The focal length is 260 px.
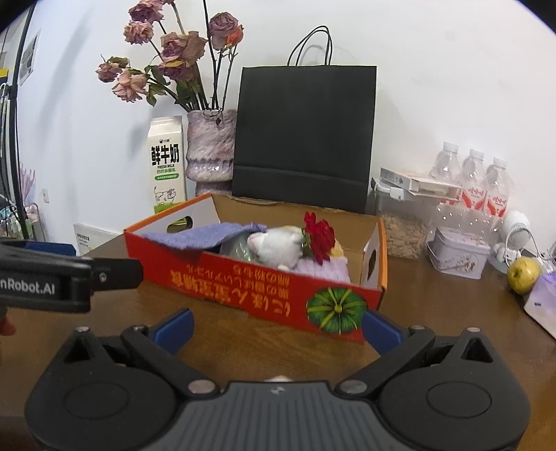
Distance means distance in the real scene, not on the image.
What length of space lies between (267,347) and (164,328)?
6.03 inches

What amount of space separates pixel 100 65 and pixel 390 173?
0.66 metres

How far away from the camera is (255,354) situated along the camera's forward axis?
0.23m

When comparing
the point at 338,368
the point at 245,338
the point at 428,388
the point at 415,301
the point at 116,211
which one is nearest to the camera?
the point at 428,388

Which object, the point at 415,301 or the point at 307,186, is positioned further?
the point at 307,186

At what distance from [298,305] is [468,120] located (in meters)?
0.49

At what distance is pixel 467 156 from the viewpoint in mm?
394

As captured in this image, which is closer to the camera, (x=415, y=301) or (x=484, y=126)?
(x=415, y=301)

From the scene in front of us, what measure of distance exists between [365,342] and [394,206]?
0.807ft

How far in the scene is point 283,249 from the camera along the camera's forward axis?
27.9cm

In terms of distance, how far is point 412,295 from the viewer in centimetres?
32.0

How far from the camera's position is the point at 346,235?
1.393 ft

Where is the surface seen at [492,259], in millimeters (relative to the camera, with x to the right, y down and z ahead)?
(457, 19, 413)

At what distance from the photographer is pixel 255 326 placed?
259mm

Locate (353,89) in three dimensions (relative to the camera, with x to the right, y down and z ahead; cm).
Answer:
(11.6, -24.9, 33.2)

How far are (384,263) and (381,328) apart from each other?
0.16 m

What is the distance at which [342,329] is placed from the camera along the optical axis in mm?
238

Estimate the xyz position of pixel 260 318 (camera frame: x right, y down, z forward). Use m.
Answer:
(-0.020, 0.073, 0.271)

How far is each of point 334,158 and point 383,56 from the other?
0.27 meters

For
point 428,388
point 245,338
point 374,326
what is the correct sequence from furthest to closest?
1. point 245,338
2. point 374,326
3. point 428,388

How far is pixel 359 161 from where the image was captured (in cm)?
37.7

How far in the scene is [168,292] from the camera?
0.30 metres

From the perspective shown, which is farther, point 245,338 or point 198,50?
point 198,50
